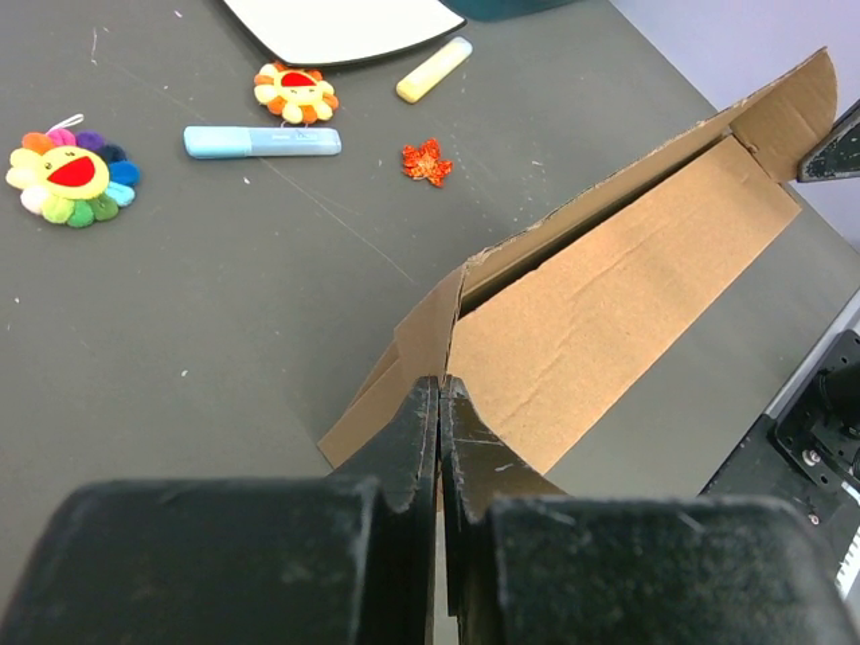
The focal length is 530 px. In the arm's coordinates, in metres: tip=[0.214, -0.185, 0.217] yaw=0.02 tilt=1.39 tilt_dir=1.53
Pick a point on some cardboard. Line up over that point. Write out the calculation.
Cardboard: at (583, 296)
Going straight down, the gripper lands at: (340, 509)
Offset right in the picture ~ 0.065 m
Offset up in the picture ~ 0.055 m
Picture right, in the arm's axes = (cos(yaw), sin(yaw)) = (cos(0.02), sin(0.02)) = (1.000, 0.020)
Picture up, in the arm's axes = (-sin(yaw), cos(yaw)) = (-0.020, 1.000)
Move = offset right * picture right + offset up * picture up = 0.065 * (1.000, 0.020) + 0.055 * (-0.020, 1.000) = (0.064, 0.056) m
New position = tip + move = (0.214, -0.185) + (0.064, 0.056) = (0.278, -0.129) m
Length of the move = sqrt(0.064**2 + 0.056**2) = 0.085 m
Lined up to begin with (within 0.02 m)? 0.085 >= 0.02, so no
